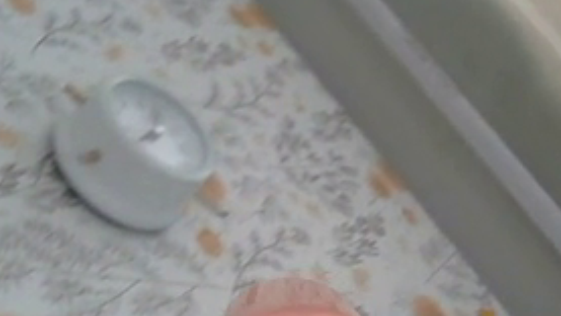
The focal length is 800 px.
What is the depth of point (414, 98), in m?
0.826
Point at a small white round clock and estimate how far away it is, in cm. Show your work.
Location: (130, 148)
Endpoints: (67, 107), (193, 191)
Span in pixels = √((193 - 67)² + (191 - 107)²) = 151 px
Physical span ≈ 8.5 cm
Distance from the camera = focal length · physical span / span in pixels = 800 · 8.5 / 151 = 45.0 cm
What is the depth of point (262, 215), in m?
0.558
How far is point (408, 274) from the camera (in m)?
0.644
